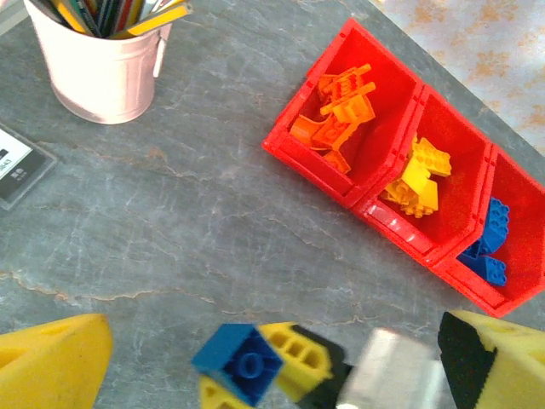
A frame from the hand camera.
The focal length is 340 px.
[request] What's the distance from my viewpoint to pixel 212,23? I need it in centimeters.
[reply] 40.1 cm
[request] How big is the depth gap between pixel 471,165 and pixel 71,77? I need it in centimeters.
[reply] 15.8 cm
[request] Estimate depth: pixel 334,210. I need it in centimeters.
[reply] 39.6 cm
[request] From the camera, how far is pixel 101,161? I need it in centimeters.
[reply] 30.8 cm
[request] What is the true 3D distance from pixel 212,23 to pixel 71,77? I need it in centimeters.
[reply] 20.4 cm
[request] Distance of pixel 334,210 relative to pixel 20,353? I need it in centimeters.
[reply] 35.0 cm
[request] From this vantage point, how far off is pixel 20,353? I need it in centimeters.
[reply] 7.2 cm
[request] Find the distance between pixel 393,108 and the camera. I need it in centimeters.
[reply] 41.5 cm
